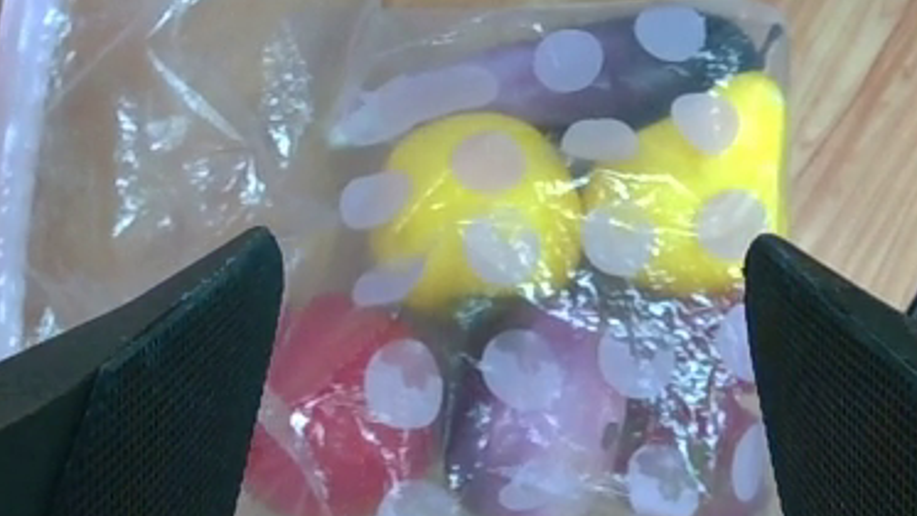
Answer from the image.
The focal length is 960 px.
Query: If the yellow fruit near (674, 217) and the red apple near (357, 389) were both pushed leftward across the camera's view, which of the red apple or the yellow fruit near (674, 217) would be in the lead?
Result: The red apple.
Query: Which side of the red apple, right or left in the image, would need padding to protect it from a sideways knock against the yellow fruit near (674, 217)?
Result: Right.
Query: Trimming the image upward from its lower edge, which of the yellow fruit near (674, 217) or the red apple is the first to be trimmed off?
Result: The red apple.
